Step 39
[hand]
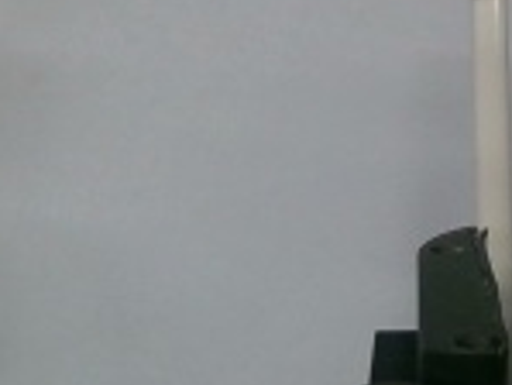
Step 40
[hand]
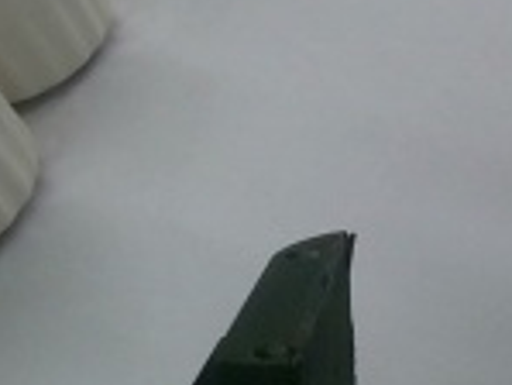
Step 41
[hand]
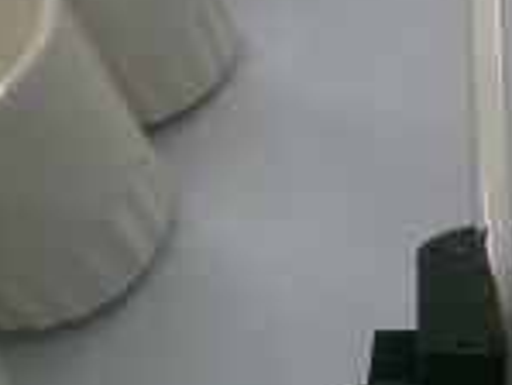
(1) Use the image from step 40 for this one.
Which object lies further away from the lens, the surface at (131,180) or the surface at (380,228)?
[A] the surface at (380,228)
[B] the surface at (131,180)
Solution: [B]
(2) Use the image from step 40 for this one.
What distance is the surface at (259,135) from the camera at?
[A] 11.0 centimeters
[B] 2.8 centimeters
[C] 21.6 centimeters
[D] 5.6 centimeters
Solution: [C]
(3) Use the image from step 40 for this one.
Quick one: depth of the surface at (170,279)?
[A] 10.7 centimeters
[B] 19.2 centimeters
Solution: [B]
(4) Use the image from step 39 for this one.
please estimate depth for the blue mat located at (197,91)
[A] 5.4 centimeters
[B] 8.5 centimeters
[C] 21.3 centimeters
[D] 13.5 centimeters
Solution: [C]
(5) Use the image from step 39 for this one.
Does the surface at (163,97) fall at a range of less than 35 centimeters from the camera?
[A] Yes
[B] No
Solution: [A]
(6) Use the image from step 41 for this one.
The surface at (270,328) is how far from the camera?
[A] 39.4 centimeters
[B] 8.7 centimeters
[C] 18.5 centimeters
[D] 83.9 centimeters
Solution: [C]
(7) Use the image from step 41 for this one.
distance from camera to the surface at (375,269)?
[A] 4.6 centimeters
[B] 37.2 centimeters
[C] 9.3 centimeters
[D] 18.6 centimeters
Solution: [D]
